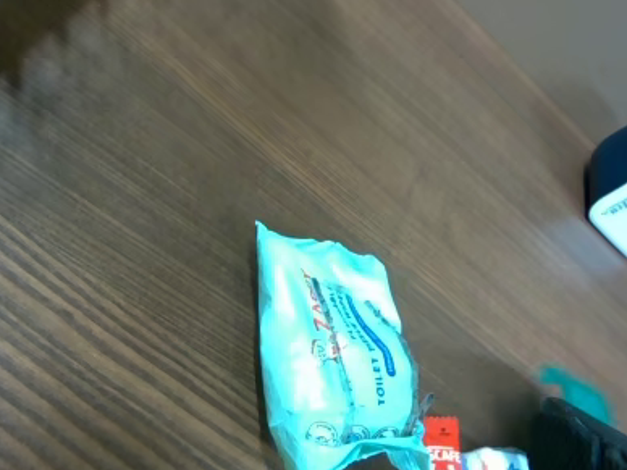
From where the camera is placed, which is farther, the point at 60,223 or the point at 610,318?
the point at 610,318

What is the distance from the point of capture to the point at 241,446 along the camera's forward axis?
21.0 centimetres

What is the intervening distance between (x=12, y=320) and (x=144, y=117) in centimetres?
11.9

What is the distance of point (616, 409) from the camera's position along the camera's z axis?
0.406m

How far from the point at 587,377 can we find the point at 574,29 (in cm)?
36.4

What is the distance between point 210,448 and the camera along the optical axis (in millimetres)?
201

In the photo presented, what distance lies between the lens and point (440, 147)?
41.7 centimetres

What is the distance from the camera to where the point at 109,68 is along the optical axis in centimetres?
25.0

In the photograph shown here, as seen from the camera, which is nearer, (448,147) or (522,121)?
(448,147)

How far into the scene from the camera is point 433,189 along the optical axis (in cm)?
38.5

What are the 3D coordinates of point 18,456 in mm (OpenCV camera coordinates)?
(-96, 72, 159)

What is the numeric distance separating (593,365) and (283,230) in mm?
283

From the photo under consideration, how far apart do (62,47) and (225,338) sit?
15.7 centimetres

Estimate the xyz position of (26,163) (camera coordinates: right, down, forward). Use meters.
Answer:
(-0.117, -0.029, 0.203)

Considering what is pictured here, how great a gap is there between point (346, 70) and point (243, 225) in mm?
177

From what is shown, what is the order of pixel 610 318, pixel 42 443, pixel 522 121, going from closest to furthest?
pixel 42 443
pixel 610 318
pixel 522 121

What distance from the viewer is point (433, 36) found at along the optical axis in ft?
1.647

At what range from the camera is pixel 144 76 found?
263 millimetres

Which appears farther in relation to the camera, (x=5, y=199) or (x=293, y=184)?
(x=293, y=184)

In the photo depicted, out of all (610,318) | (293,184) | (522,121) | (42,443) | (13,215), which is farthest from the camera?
(522,121)

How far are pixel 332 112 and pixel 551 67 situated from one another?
1.206 ft

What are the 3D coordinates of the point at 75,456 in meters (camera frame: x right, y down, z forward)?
(-0.082, 0.076, 0.170)

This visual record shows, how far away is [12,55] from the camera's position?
220 mm
